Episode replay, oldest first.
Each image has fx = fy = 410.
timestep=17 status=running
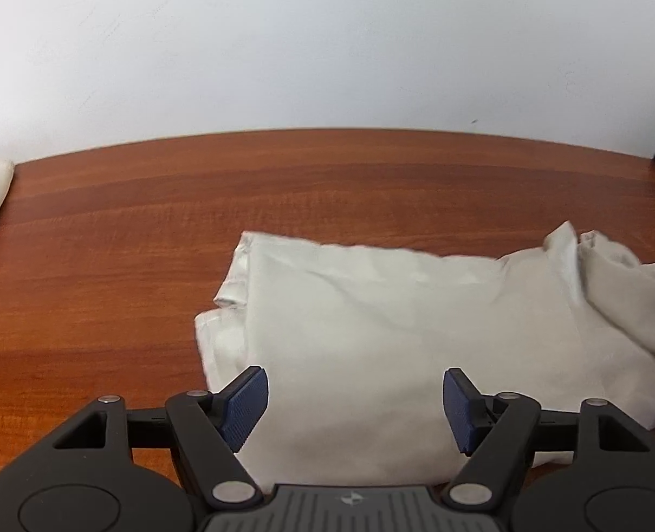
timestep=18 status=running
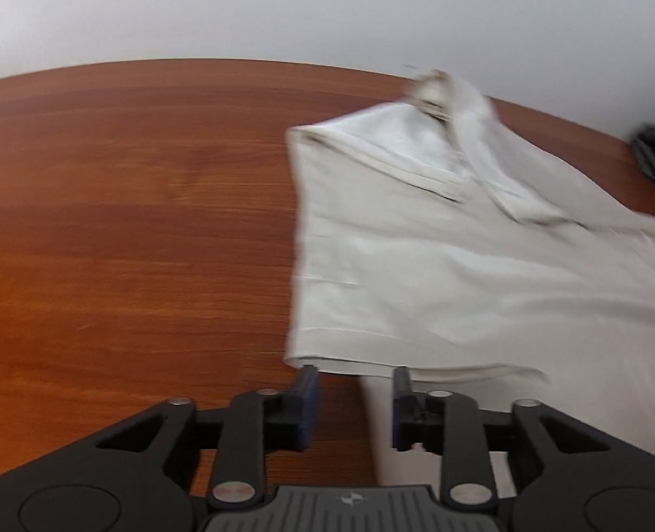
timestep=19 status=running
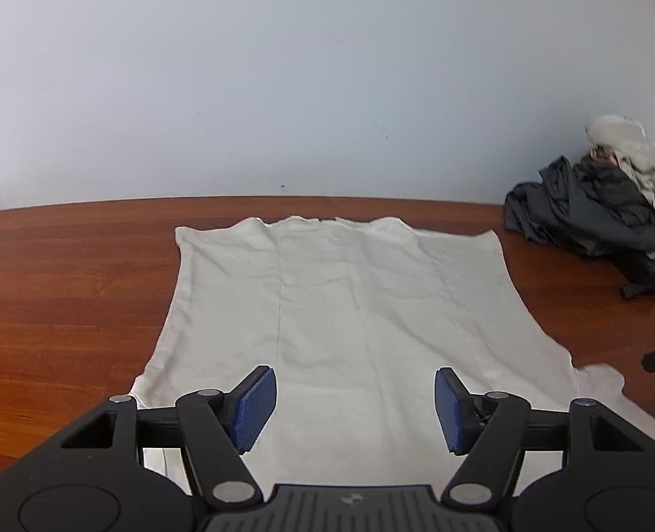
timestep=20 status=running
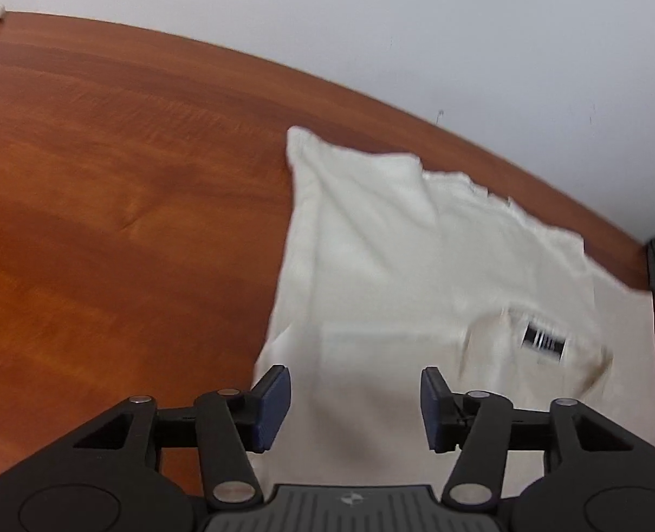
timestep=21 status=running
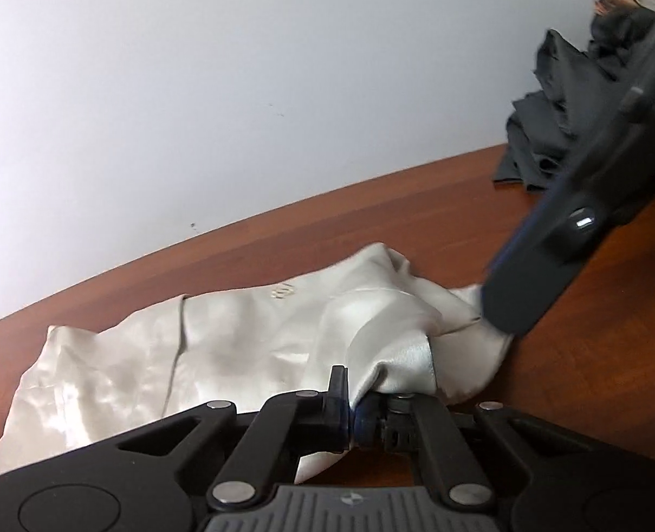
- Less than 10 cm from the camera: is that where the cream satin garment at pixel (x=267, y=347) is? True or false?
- false
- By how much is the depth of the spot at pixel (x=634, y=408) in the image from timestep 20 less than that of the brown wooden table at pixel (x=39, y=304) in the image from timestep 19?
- 12.0 cm
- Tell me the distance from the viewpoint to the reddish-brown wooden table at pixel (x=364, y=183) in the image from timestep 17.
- about 44.6 cm
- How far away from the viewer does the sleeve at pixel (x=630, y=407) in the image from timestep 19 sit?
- about 36.9 cm
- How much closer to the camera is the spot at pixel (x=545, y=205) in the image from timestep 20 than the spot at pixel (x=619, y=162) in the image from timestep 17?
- 8.5 cm
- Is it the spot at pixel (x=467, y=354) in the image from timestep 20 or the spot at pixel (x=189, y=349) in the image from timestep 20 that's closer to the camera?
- the spot at pixel (x=189, y=349) in the image from timestep 20
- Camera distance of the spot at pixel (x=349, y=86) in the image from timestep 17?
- about 50.5 cm
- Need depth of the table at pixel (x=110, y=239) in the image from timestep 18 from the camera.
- about 30.0 cm
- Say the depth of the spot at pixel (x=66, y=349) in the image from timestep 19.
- about 40.8 cm
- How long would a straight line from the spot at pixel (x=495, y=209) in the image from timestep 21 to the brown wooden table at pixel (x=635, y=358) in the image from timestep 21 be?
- about 23.5 cm
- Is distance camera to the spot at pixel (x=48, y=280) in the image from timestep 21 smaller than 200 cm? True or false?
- true
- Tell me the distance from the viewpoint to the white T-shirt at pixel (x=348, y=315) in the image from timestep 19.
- about 49.7 cm
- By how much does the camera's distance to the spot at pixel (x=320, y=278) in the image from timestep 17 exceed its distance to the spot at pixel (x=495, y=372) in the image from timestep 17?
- about 5.7 cm
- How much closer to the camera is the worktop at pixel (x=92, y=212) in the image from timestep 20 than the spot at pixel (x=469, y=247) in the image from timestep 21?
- 7.7 cm
